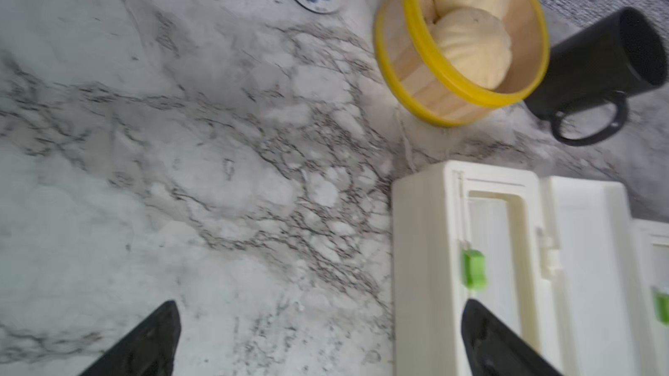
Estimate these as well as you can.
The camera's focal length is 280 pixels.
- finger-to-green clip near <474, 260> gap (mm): 135
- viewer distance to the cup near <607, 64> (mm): 264
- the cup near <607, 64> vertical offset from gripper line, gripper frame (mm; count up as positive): 41
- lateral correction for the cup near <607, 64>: right
